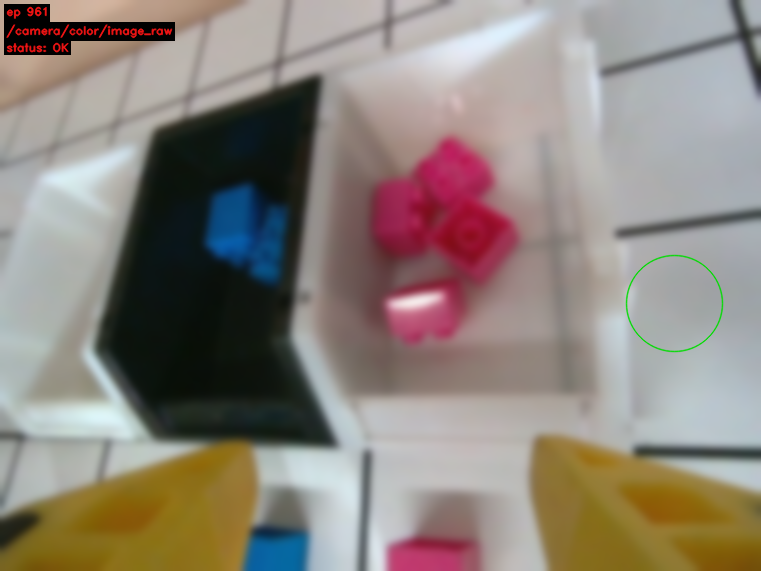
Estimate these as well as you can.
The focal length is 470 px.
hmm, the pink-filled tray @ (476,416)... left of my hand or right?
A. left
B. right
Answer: B.
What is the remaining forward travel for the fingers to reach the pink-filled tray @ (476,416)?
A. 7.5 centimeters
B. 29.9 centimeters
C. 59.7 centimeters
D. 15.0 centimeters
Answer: A.
